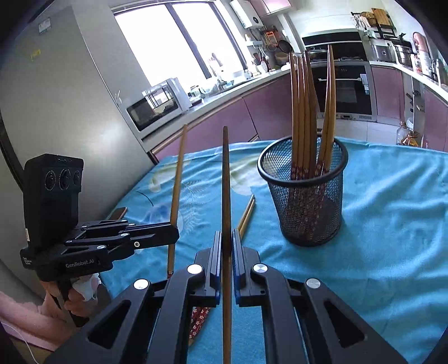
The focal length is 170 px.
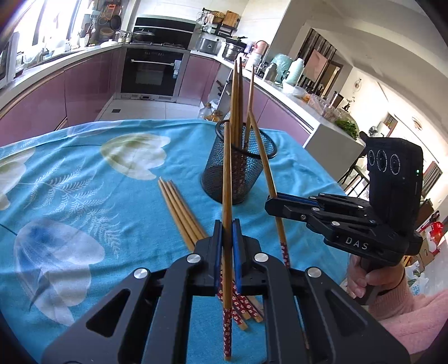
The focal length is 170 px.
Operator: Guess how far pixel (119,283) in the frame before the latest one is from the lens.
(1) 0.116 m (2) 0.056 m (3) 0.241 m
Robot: 3
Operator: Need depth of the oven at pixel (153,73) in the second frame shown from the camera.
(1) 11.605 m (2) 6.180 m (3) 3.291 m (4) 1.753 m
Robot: 4
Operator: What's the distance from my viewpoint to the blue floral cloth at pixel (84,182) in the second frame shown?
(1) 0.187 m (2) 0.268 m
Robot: 1
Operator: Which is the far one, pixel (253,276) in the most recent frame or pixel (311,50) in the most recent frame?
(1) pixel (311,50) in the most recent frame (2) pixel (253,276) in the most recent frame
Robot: 1
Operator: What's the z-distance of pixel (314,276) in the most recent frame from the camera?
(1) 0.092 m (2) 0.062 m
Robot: 2
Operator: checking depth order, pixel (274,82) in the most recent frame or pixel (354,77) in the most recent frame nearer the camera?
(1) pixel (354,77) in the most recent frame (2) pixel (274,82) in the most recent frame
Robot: 2
